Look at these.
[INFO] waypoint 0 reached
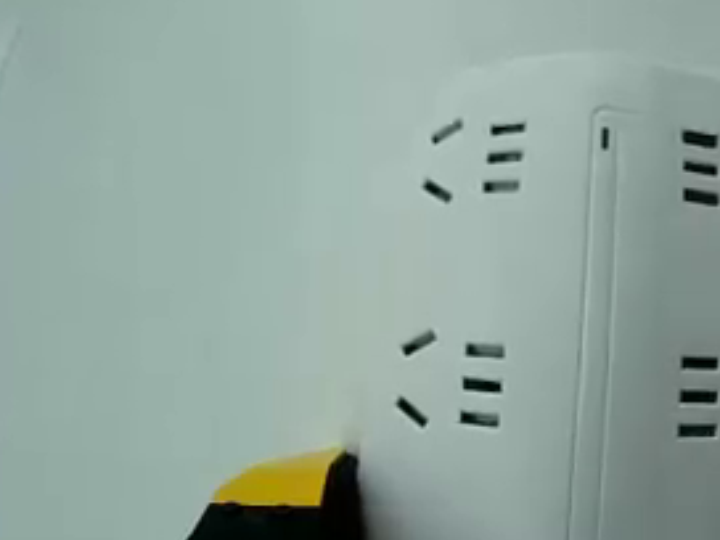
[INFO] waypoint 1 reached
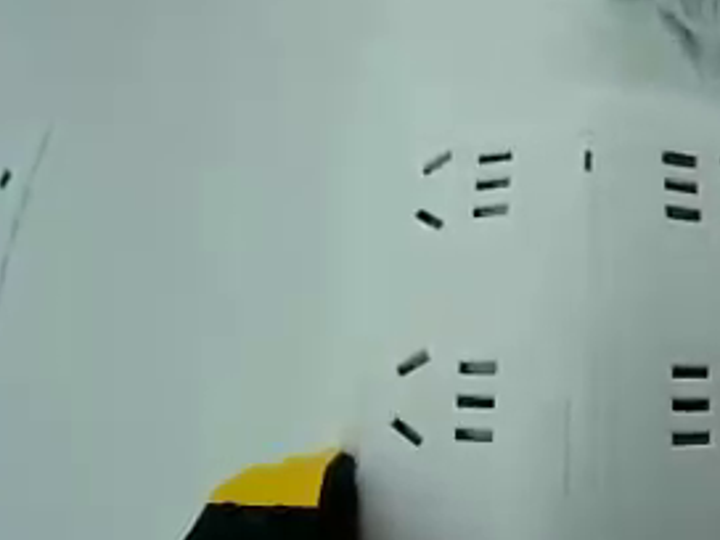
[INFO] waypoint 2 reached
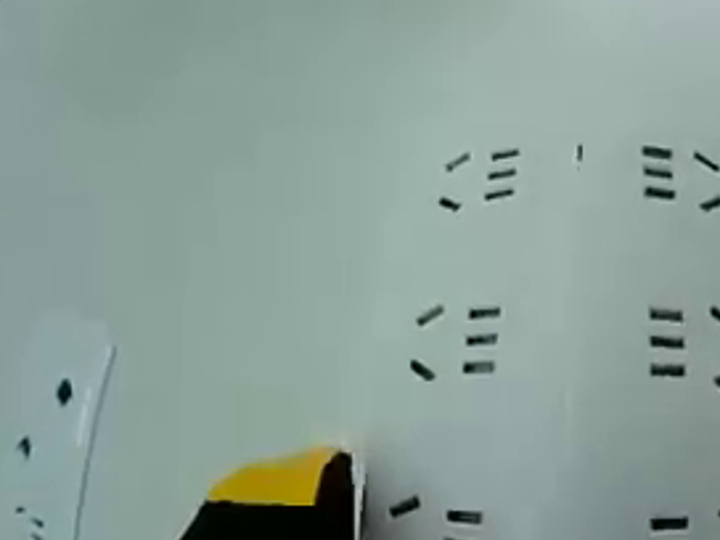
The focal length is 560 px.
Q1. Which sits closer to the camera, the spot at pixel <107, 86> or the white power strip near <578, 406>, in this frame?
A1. the white power strip near <578, 406>

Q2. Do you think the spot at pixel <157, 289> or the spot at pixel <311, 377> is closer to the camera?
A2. the spot at pixel <311, 377>

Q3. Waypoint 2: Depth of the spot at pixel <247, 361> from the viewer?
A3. roughly 17.3cm

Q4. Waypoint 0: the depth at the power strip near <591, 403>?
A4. roughly 8.3cm

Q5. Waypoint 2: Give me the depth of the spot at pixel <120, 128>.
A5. roughly 26.8cm

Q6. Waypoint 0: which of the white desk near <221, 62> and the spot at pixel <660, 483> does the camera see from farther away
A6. the white desk near <221, 62>

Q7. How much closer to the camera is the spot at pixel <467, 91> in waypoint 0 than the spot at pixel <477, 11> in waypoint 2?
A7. 10.6cm

